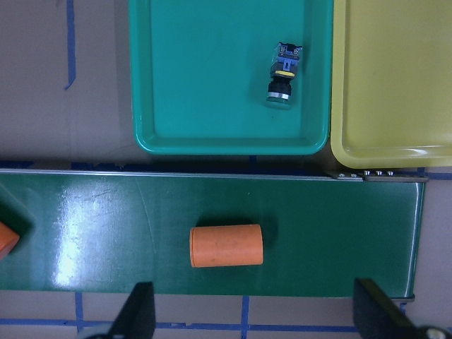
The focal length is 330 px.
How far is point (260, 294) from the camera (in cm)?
40.9
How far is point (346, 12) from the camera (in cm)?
42.1
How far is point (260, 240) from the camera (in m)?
0.373
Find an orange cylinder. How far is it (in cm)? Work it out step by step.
Pixel: (234, 245)
Edges: (190, 247), (262, 244)
Size in the image = √((262 − 190)² + (247 − 244)²) = 72 px
Actual size ≈ 8.1 cm
Depth = focal length × actual size ÷ size in the image = 330 × 8.1 ÷ 72 = 37.1 cm
